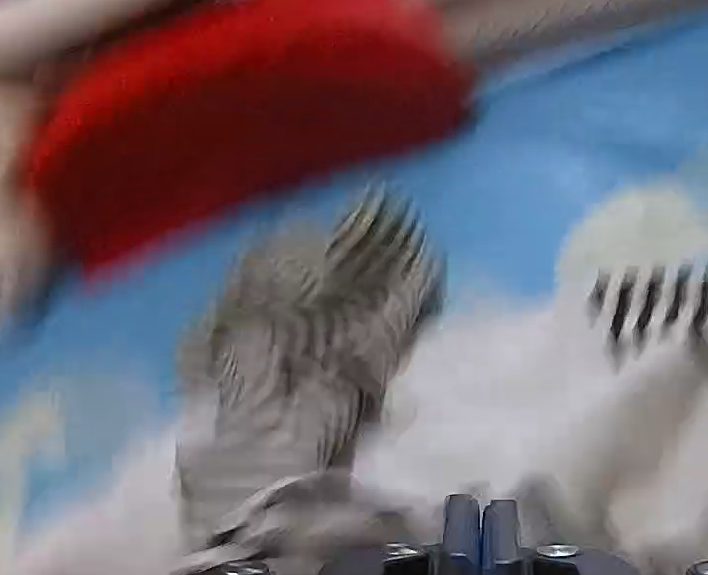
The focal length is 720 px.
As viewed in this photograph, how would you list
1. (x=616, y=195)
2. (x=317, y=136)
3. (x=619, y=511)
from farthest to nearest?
(x=317, y=136) → (x=616, y=195) → (x=619, y=511)

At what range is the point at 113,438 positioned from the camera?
59.4 cm

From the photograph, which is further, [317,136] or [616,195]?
[317,136]

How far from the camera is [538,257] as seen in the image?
0.568 m

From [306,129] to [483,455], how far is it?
62.0cm

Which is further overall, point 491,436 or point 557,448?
point 491,436

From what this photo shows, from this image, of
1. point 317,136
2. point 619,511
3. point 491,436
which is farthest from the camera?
point 317,136

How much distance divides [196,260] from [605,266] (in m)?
0.521

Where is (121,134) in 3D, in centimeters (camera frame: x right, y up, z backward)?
(-29.0, 18.9, -87.0)

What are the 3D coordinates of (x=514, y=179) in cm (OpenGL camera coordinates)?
(15.8, 10.9, -72.3)

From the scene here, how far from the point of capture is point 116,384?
681mm

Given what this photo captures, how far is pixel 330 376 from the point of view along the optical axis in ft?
1.441

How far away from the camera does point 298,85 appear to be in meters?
0.842

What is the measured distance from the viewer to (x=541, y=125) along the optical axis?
820 millimetres

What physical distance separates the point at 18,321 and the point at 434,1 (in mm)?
867

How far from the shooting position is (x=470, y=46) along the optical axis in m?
1.258

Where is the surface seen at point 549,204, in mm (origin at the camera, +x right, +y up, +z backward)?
(171, 75, -639)

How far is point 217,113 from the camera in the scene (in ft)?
2.816

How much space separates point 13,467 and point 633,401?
1.862 ft

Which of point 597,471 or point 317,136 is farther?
point 317,136

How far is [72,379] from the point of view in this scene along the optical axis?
0.737 meters

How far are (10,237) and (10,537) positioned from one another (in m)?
0.531

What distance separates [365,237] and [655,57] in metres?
0.547
